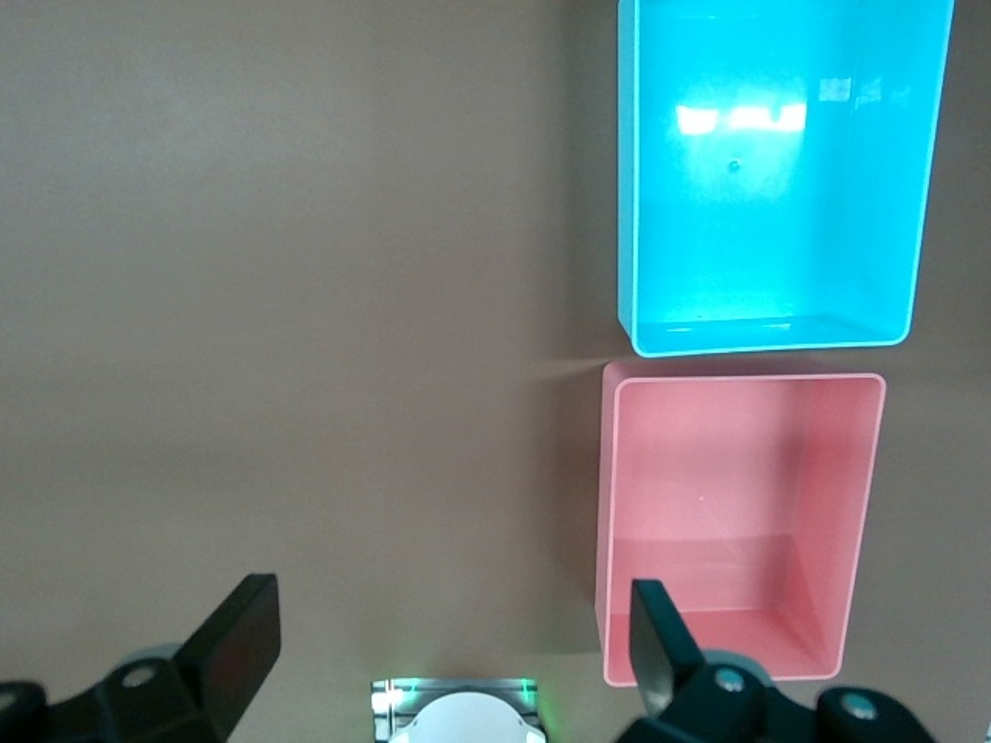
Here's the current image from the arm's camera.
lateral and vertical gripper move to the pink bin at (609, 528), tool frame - 11.7 cm to the right / 12.9 cm down
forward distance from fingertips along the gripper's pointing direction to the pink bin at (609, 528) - 38.0 cm
